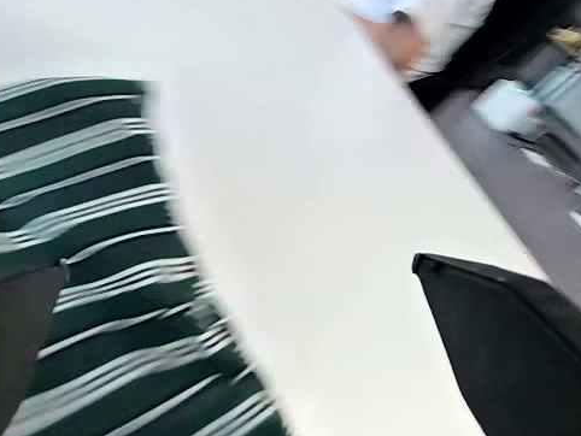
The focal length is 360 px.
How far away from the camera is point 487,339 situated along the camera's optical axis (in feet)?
0.245

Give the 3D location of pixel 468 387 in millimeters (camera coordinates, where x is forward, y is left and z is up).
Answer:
(81, -37, -36)

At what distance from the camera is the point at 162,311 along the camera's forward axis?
0.542ft

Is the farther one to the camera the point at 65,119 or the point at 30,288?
the point at 65,119

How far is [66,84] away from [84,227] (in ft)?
0.330

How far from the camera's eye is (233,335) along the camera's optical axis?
179 mm

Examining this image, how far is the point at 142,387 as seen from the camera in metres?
0.145

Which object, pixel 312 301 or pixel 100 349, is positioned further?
pixel 312 301

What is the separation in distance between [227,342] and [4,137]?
0.154 m

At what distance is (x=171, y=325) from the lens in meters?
0.164

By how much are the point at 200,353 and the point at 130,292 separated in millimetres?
43

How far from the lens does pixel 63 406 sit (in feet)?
0.423

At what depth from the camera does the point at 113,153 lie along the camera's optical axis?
0.654 ft

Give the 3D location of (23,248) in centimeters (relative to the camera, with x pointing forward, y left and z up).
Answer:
(15.3, 11.9, -1.4)

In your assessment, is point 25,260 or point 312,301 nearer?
point 25,260

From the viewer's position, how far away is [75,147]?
0.190 m

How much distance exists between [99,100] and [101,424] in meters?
0.178

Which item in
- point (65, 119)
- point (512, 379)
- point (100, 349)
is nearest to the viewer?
point (512, 379)

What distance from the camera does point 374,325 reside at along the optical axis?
0.233 metres

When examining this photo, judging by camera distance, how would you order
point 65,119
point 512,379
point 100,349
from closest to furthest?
point 512,379, point 100,349, point 65,119

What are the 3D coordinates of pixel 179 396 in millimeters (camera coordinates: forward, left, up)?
(149, 47, -75)

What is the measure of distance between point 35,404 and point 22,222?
81 millimetres
